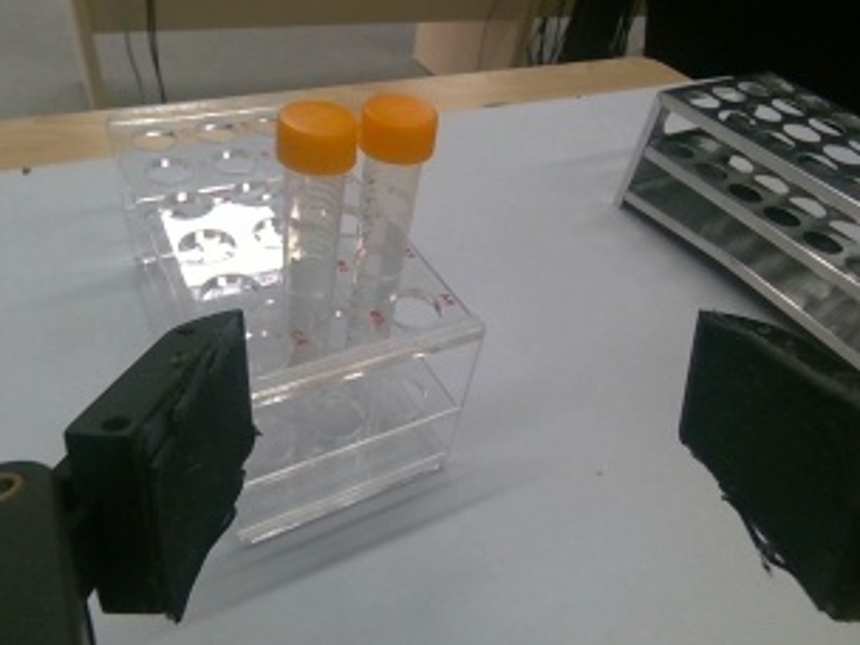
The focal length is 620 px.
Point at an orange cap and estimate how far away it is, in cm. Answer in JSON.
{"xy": [315, 125], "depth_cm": 15.2}
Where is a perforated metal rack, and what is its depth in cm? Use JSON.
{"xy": [802, 182], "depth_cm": 28.4}
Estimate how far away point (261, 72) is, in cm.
202.4
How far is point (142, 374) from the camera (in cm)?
7.6
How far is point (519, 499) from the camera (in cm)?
22.5
